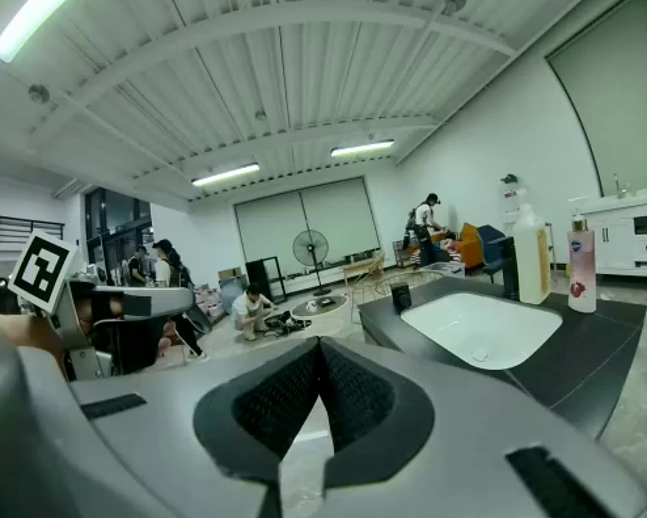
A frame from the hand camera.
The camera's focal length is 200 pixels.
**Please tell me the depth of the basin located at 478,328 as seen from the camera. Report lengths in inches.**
17.0 inches

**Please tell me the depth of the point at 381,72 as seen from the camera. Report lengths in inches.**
69.5 inches

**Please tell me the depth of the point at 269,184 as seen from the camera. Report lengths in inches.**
182.3 inches

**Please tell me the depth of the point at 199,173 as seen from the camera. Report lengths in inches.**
125.3 inches

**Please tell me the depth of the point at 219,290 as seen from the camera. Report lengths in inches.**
174.7 inches

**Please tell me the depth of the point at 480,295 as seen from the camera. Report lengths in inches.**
23.3 inches

